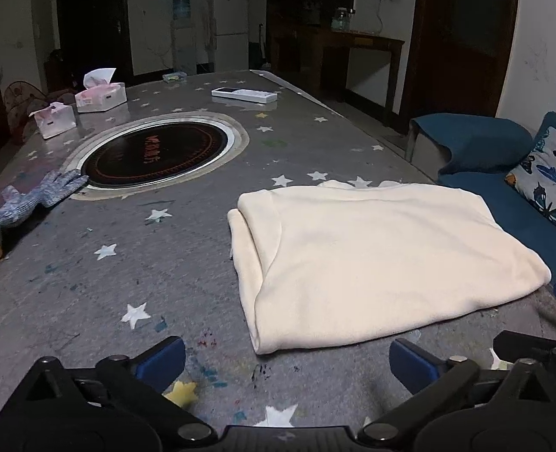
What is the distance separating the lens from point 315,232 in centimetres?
25.1

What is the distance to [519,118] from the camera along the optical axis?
1.336 m

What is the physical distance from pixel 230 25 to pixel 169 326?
455.4cm

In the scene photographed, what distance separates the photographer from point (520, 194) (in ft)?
3.348

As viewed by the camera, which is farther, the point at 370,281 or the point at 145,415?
the point at 370,281

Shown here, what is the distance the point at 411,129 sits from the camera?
1.180 meters

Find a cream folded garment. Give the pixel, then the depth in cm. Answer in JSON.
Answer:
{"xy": [372, 257], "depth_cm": 23.3}

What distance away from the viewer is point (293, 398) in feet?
0.552

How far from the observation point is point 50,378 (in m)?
0.073

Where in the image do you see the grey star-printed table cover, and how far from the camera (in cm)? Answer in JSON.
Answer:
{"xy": [122, 269], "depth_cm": 25.0}

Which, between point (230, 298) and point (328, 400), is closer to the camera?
point (328, 400)

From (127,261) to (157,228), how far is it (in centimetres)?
4.9

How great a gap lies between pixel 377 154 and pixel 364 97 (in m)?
2.612

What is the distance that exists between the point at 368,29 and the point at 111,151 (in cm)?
267.7

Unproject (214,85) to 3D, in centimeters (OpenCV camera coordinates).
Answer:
(-16.9, -37.4, 78.2)

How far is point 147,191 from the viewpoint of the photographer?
35.4 cm

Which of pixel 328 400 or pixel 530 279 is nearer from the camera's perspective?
pixel 328 400

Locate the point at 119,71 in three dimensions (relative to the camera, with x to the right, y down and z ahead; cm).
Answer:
(-226.9, -228.1, 382.8)

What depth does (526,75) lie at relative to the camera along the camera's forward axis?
120.8cm
